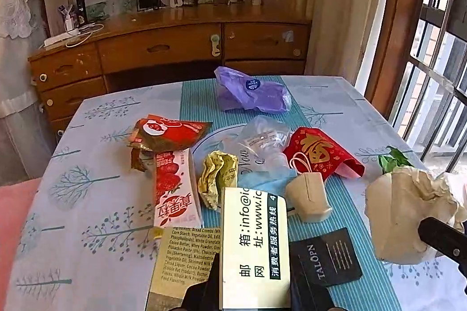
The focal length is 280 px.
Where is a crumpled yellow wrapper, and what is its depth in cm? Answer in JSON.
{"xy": [217, 174], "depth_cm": 33.3}
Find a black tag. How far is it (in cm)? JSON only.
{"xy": [328, 256], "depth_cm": 29.3}
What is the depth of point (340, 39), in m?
0.748
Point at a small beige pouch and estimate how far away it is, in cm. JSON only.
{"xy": [308, 198], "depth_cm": 32.3}
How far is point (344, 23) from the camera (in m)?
0.701
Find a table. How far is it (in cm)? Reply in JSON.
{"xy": [101, 260], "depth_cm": 28.3}
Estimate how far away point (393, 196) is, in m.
0.188
